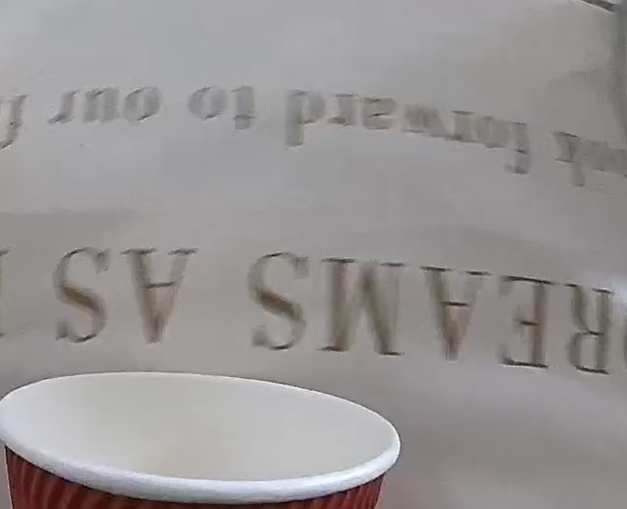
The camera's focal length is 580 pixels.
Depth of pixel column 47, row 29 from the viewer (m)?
0.183 m or so.
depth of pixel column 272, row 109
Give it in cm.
Its depth is about 18.5 cm.
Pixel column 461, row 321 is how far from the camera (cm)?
Looks like 17.9 cm.
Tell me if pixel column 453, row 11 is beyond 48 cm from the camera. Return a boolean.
False
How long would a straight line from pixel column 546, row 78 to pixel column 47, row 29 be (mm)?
It's about 178 mm.
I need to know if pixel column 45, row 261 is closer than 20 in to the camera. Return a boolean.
True
